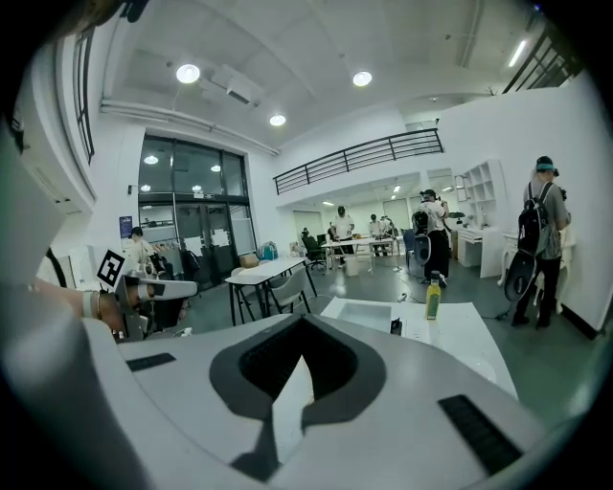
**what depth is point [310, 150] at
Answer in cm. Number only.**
511.3

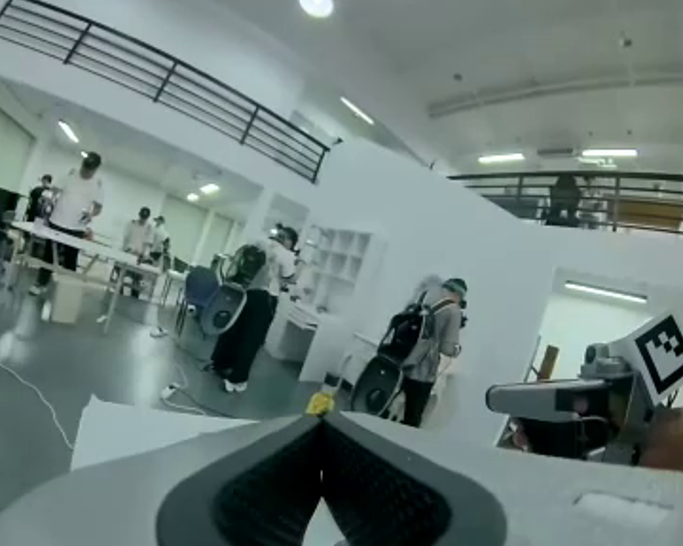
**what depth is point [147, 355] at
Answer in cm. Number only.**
224.1

